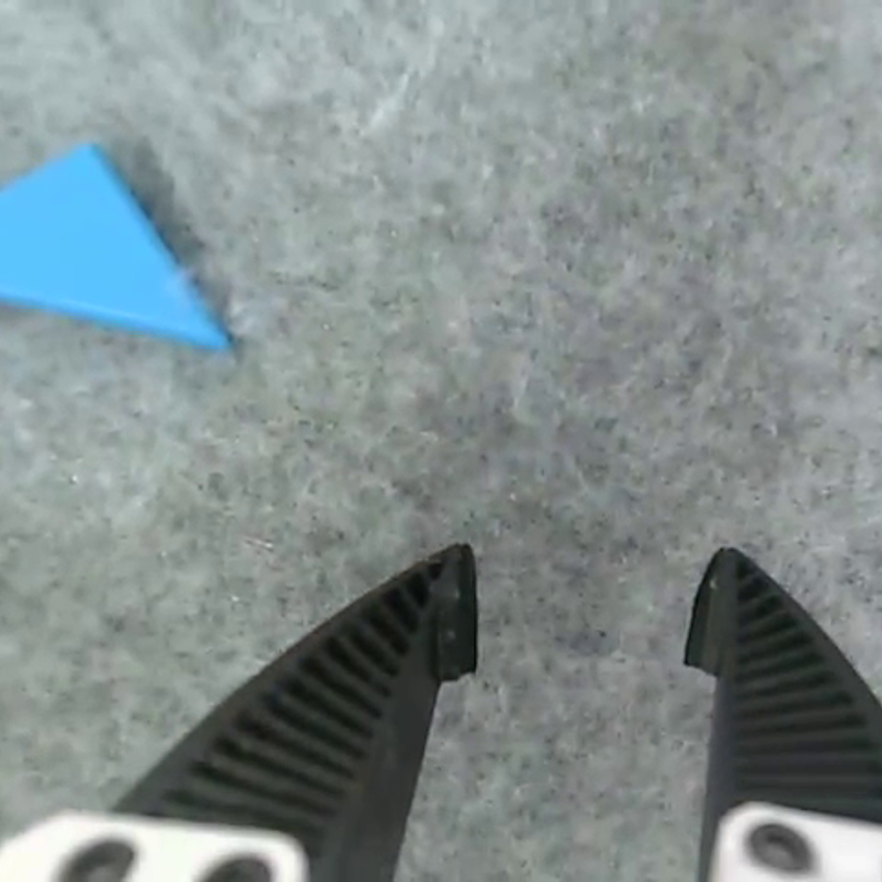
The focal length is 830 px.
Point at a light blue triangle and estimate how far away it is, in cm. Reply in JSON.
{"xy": [76, 258], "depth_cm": 11.8}
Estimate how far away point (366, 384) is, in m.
0.133
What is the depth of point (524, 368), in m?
0.136
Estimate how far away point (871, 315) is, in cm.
14.5
